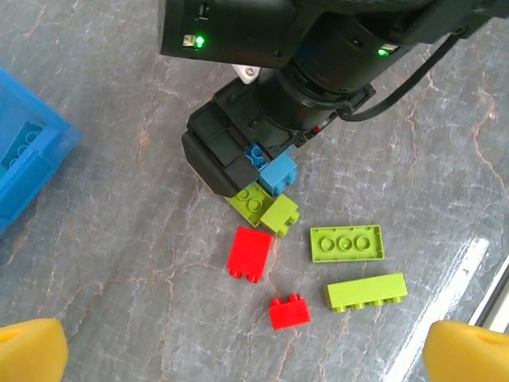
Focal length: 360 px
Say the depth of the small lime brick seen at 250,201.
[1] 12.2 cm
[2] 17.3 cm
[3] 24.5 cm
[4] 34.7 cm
[4]
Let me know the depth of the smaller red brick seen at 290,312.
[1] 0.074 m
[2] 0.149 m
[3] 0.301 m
[3]
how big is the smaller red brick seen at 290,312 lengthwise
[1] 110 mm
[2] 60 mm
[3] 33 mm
[3]
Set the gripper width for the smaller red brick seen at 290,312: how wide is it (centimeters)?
2.1 cm
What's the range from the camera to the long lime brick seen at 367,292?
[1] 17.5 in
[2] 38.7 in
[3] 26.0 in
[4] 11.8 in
[4]
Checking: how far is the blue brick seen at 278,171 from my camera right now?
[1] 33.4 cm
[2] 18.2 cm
[1]
